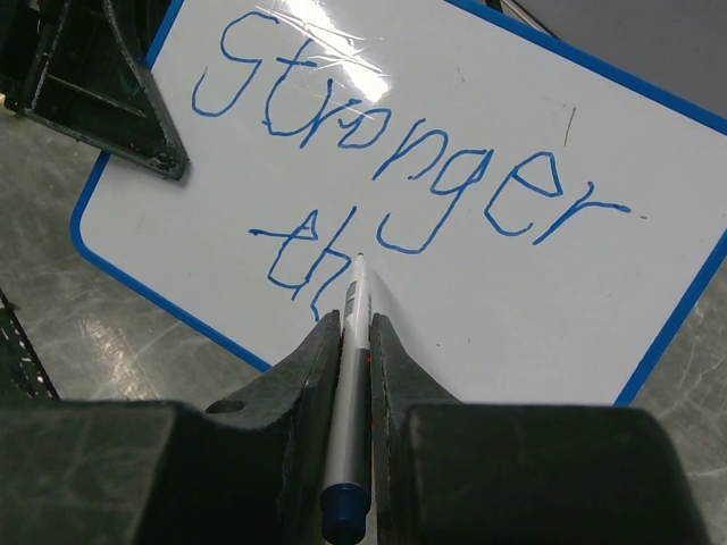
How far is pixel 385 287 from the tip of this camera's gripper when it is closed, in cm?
7.2

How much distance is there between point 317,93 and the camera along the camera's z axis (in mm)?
224

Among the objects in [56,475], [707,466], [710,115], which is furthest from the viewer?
[707,466]

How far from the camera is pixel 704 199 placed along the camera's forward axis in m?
0.20

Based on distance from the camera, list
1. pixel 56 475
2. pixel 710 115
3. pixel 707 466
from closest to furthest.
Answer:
pixel 56 475
pixel 710 115
pixel 707 466

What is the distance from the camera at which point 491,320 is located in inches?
8.35

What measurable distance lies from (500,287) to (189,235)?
0.528 ft

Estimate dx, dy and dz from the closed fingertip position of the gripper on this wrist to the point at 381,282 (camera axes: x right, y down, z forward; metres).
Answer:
(0.010, -0.013, 0.071)

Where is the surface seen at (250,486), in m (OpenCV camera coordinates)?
(-0.015, 0.027, 0.054)

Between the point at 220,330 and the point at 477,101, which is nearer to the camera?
the point at 477,101

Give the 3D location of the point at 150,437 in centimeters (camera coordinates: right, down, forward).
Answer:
(-1.7, 1.3, 3.3)

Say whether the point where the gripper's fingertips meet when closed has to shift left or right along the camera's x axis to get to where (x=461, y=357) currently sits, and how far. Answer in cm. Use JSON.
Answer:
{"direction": "right", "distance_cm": 4.8}

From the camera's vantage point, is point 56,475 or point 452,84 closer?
point 56,475

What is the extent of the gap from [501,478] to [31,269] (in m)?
0.52

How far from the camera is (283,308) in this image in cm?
22.7

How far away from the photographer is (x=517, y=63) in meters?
0.21

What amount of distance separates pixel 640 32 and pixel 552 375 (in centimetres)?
55.6

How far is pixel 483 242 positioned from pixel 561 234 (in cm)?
3.6

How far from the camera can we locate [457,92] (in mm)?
212

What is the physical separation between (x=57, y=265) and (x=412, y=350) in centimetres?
38.7

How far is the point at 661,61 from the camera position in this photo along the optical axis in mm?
556

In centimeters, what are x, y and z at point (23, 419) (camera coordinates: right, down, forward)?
(-2.7, 1.2, 3.4)

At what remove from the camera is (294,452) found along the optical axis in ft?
0.22

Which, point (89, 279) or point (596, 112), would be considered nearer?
point (596, 112)

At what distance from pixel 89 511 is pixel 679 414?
0.54 metres

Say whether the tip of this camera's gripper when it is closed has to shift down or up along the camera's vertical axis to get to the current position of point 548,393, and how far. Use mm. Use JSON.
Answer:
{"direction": "down", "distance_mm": 39}

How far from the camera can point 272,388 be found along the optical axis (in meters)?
0.09
